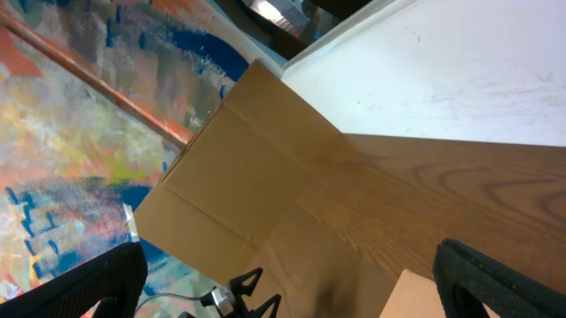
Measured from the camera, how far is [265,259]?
1.105 meters

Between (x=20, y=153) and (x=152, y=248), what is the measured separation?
56.0 centimetres

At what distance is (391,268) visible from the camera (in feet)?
1.995

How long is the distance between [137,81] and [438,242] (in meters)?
1.061

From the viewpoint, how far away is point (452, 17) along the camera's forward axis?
404 millimetres

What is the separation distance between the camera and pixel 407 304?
412mm

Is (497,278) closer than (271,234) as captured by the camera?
Yes

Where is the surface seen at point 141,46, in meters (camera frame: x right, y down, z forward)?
(-0.505, -0.404, 1.032)

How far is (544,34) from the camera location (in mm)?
343

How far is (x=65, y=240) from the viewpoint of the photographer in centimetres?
104.5

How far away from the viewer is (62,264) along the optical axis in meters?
1.052

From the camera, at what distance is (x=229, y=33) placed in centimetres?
110.1

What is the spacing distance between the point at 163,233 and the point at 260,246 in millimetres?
394

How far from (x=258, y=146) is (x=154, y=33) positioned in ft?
1.850

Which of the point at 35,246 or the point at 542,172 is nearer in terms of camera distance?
the point at 542,172

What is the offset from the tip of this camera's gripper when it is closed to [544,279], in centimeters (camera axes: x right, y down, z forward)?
(36.5, 13.4, 29.9)

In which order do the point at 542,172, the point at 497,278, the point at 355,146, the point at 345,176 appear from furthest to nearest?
the point at 355,146
the point at 345,176
the point at 542,172
the point at 497,278

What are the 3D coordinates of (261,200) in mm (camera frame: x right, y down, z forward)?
(-78, 178, 1183)

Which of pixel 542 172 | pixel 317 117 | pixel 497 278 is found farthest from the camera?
pixel 317 117

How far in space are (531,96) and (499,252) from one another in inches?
9.77

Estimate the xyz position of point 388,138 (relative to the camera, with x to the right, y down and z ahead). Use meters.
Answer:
(0.351, -0.063, 0.929)

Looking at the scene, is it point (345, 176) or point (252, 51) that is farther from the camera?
point (252, 51)

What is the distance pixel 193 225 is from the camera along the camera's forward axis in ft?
3.741

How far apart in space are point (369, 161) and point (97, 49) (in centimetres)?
101.5

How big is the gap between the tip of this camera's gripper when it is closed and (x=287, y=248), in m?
0.967

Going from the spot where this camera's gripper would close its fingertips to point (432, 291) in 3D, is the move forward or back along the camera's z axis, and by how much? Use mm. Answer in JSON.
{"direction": "forward", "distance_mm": 303}

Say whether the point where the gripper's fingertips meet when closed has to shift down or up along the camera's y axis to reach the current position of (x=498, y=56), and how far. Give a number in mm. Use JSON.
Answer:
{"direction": "up", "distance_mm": 181}
